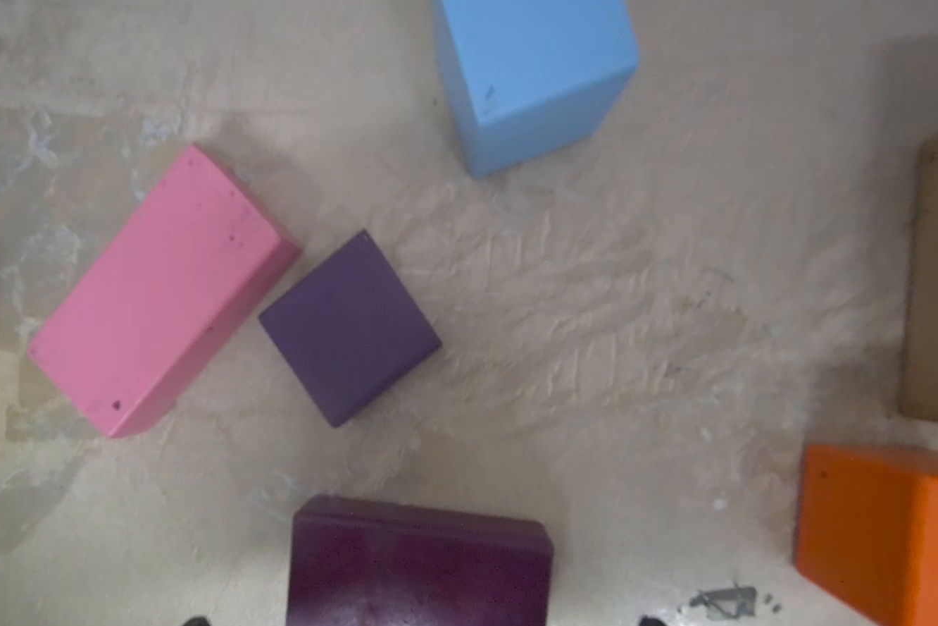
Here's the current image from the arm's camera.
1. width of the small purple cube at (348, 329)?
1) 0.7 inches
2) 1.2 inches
2
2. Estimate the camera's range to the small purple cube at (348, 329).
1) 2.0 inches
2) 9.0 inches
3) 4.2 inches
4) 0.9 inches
3
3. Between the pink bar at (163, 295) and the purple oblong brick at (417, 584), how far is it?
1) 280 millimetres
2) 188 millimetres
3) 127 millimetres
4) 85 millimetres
4
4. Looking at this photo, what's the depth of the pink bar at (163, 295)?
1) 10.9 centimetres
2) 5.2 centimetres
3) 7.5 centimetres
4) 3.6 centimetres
1
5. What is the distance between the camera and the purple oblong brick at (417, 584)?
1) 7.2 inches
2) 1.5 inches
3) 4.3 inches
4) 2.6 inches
3
